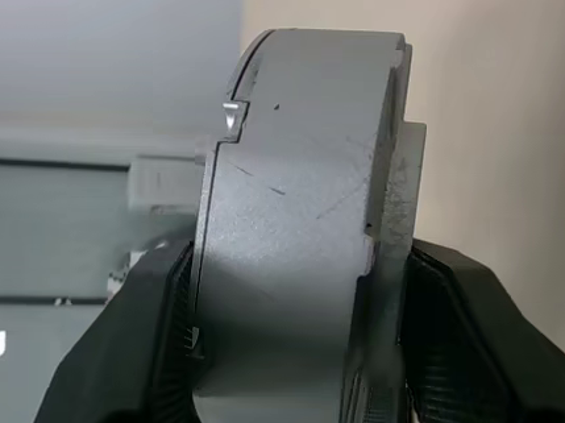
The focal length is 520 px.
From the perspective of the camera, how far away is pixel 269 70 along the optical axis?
0.09 m

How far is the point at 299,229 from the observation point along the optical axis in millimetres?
75

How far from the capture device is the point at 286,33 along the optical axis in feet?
0.30

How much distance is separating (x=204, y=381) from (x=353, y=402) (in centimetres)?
2.2

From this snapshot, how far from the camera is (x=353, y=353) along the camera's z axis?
3.04 inches

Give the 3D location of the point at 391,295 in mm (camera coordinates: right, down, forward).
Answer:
(17, 13, 83)

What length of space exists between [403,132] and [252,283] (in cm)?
3.5

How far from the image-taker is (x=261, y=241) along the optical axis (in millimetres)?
76

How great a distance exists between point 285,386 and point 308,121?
3.9 centimetres

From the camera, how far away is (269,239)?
76 mm

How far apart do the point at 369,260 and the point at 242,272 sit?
0.02 meters

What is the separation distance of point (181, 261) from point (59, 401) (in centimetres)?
2.6

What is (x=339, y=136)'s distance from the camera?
77mm

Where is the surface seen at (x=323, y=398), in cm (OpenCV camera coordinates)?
(0.6, 2.7, 7.7)

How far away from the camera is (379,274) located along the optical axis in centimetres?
8.2

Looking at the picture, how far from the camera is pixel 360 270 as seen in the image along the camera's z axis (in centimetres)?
7.3

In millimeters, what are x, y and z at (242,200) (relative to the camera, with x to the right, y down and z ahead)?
(-6, -2, 77)
